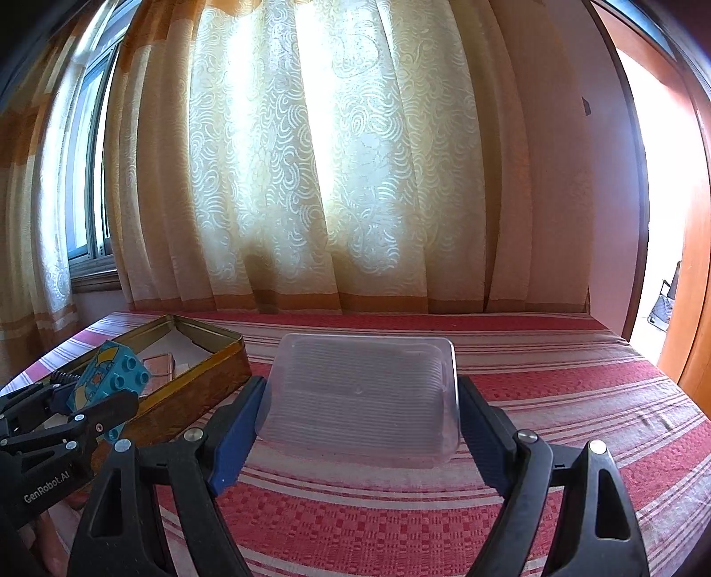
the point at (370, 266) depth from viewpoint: 45 centimeters
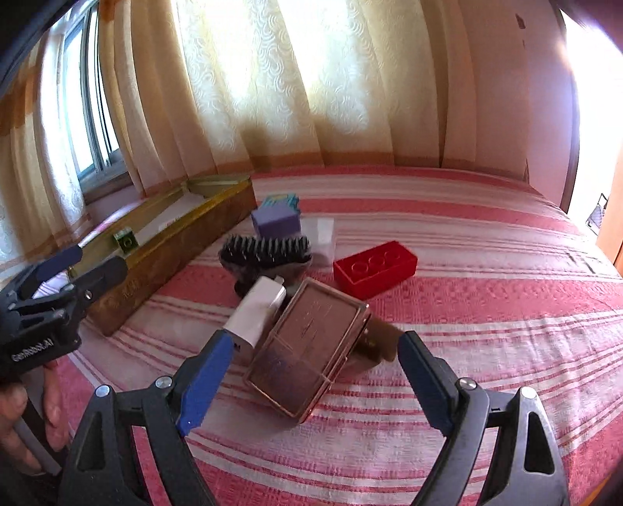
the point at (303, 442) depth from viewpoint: 10 centimeters
